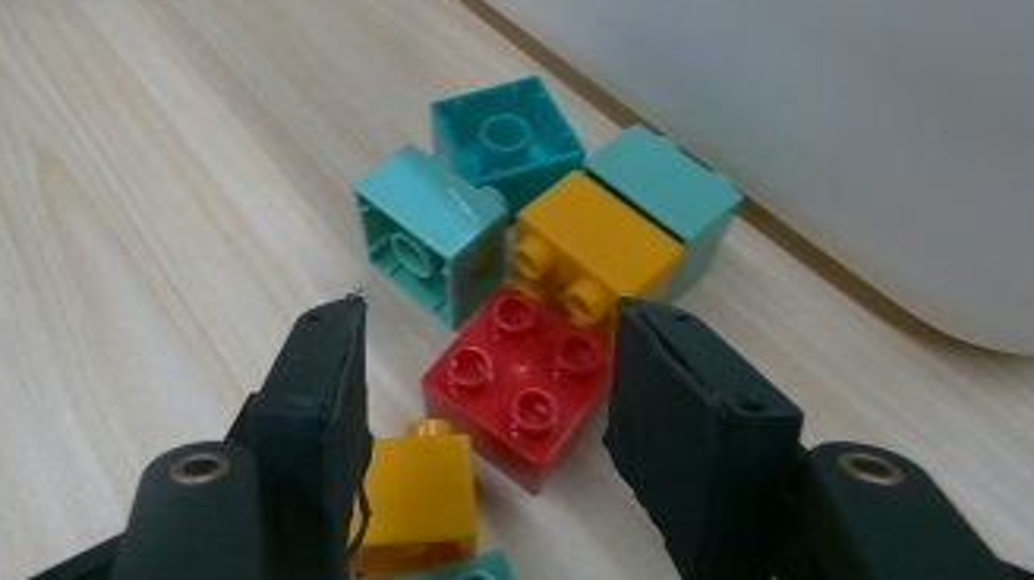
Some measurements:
Give me the depth of the small yellow brick at pixel <417, 496>. (in mm)
Answer: About 122mm.
Between the tabletop at pixel <52, 184> and the small yellow brick at pixel <417, 496>, what's the distance? (in mm)
Answer: About 158mm.
What's the actual width across the small yellow brick at pixel <417, 496>? (in mm)
Answer: About 19mm.
Estimate depth: the tabletop at pixel <52, 184>. (in mm)
Answer: About 208mm.
